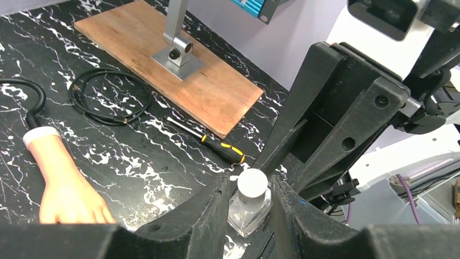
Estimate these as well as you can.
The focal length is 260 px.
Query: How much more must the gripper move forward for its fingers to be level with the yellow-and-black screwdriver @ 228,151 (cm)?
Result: 28.7
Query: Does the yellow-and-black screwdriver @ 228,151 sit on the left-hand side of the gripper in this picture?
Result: Yes
